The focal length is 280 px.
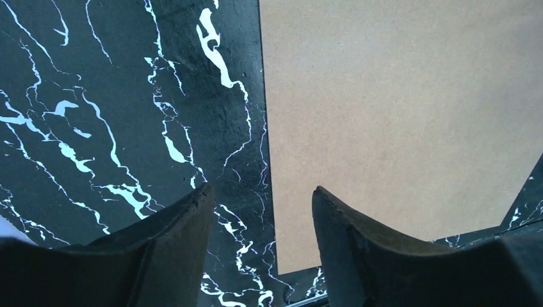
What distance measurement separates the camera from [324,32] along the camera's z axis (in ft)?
0.619

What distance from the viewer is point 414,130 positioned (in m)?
0.250

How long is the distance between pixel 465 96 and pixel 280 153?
0.558ft

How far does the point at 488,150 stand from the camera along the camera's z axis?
28.3 centimetres

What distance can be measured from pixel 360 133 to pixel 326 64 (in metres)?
0.072

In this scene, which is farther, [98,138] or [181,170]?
[181,170]

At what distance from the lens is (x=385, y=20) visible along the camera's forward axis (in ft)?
0.629

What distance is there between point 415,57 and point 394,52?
0.064ft

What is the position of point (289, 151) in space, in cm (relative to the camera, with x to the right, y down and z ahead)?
(1.9, -0.4, 23.7)

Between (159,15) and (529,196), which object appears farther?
(529,196)

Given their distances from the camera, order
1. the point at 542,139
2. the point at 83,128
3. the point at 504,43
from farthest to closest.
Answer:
the point at 542,139 → the point at 504,43 → the point at 83,128

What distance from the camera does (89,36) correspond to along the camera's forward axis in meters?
0.164

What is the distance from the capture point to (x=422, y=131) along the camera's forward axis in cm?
25.3

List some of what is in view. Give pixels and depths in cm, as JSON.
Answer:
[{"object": "veined table", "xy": [96, 96], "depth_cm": 18.3}]

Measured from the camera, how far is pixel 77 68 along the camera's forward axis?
0.563ft

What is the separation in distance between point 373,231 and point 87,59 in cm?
18.7

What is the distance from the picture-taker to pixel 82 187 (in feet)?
0.716

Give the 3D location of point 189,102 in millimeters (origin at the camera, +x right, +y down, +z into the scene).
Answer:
(-55, -38, 198)
